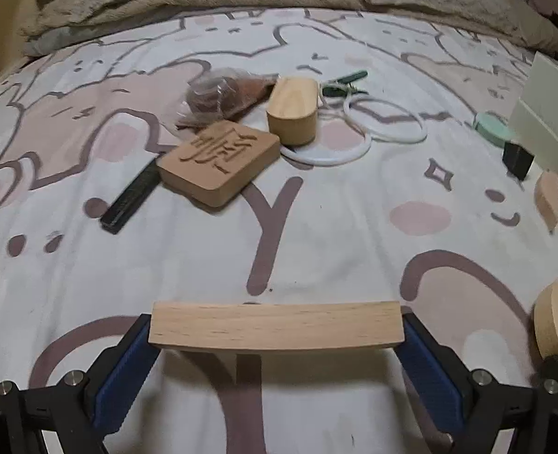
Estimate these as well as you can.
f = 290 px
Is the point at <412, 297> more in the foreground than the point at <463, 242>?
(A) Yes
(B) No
A

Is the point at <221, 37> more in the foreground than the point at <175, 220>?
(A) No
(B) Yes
A

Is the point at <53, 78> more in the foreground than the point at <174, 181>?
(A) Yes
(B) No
B

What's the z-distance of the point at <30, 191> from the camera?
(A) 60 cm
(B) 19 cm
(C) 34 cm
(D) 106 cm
B

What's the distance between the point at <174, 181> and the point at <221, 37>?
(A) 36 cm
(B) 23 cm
A

